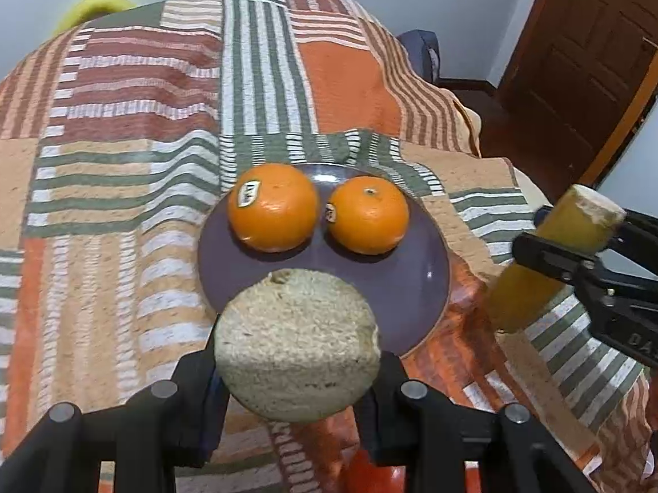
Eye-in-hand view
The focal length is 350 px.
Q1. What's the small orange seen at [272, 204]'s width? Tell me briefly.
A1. Close to 2.5 inches.

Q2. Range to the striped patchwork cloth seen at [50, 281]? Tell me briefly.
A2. Approximately 9.1 inches.

